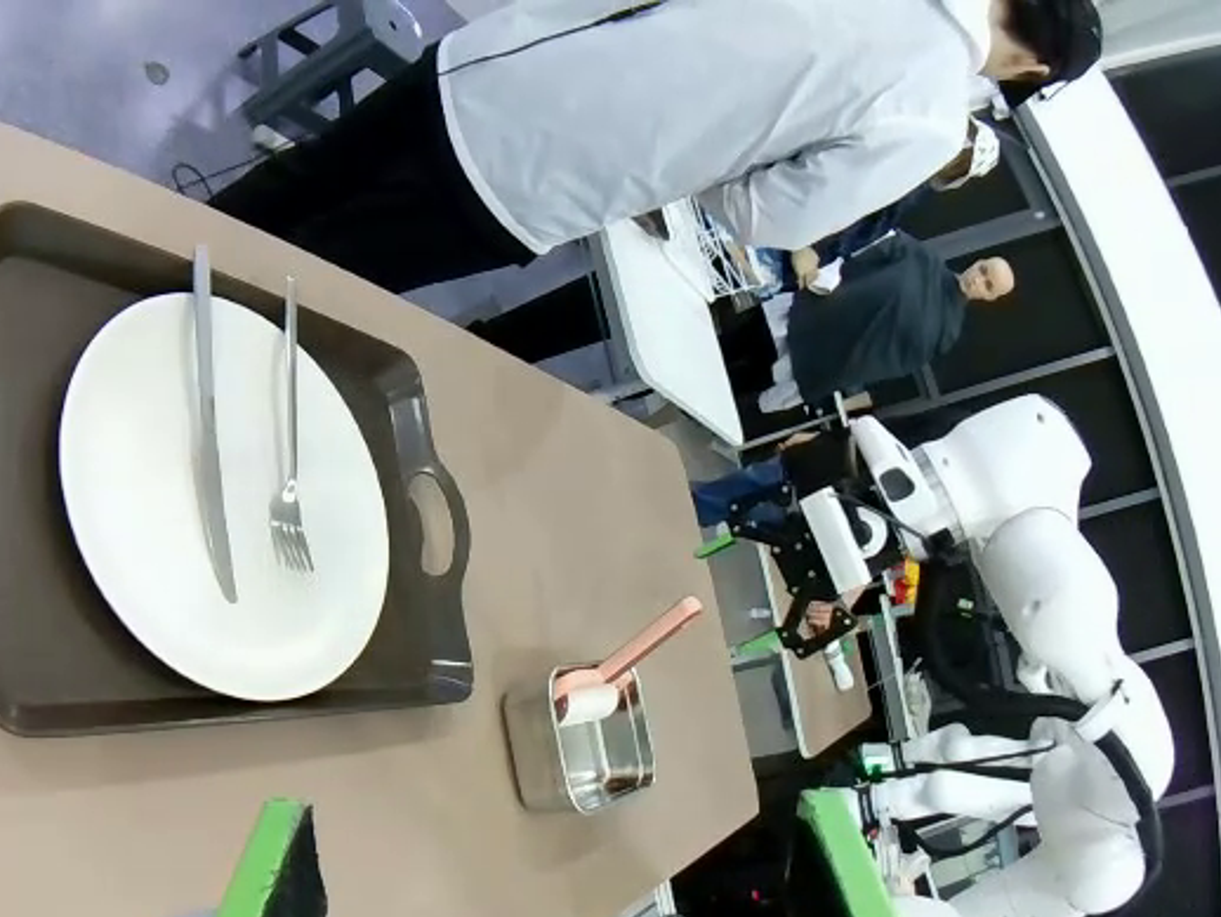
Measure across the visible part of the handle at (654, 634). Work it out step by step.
Physical size ≈ 10.8 cm
Edge pixels: (600, 678), (696, 601)
Apparent size = √((696 - 600)² + (678 - 601)²) = 123 px
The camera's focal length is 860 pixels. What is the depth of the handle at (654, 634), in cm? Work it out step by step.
Distance = focal length × physical size / apparent size = 860 × 10.8 / 123 = 75.5 cm
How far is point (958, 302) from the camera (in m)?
2.778
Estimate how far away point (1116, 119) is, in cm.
323.0
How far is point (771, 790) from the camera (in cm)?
230.2
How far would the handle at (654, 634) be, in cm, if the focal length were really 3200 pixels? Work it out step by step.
Distance = focal length × physical size / apparent size = 3200 × 10.8 / 123 = 281.0 cm
